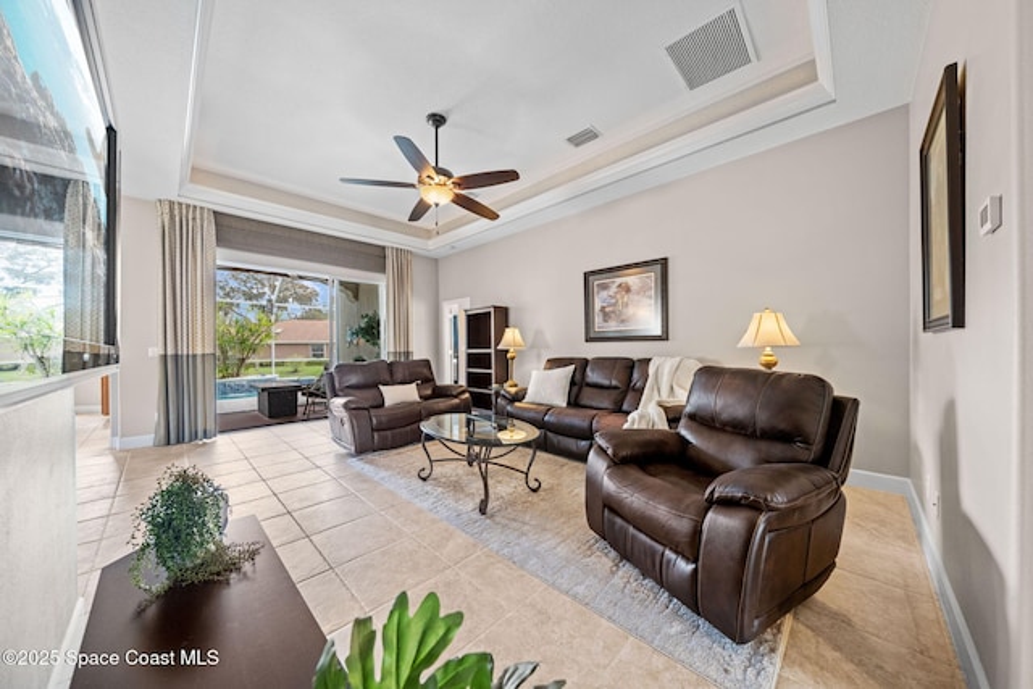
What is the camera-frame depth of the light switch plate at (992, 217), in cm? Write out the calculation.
Edge pixels: (990, 195), (990, 234)
True size parallel to the image plane ≈ 11.6 cm
Size in pixels = 234 - 195 = 39 px
Focal length ≈ 380 px
Depth = focal length × true size / size in pixels = 380 × 11.6 / 39 = 113.0 cm
